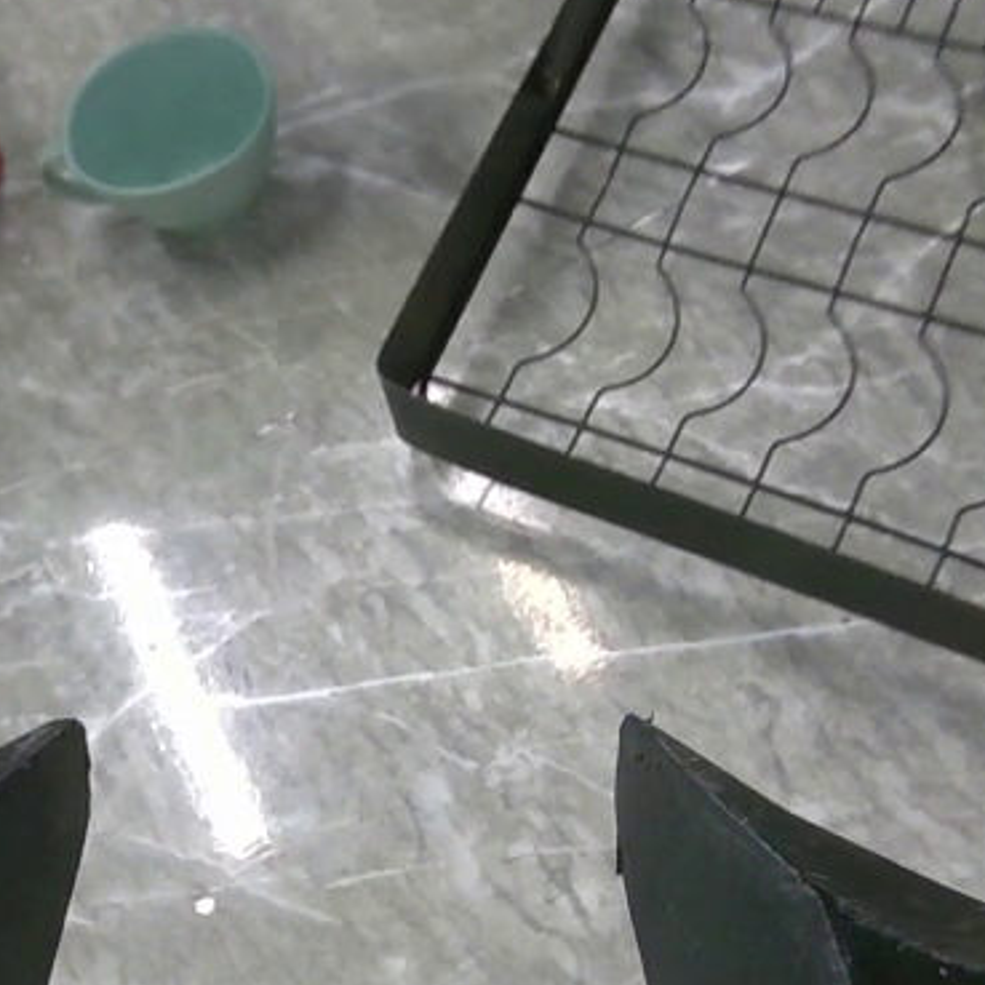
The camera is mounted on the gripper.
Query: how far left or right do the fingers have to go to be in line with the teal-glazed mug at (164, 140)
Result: The lateral offset of the teal-glazed mug at (164, 140) from the gripper fingertips is 4.0 in to the left.
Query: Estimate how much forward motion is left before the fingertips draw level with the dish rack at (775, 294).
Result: Along where the gripper points, the separation between its tips and the dish rack at (775, 294) is 12.1 in.
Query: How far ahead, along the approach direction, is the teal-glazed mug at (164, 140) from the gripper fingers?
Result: Along where the gripper points, the separation between its tips and the teal-glazed mug at (164, 140) is 16.1 in.
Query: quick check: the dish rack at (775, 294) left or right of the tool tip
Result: With respect to the fingers, the dish rack at (775, 294) is located on the right.
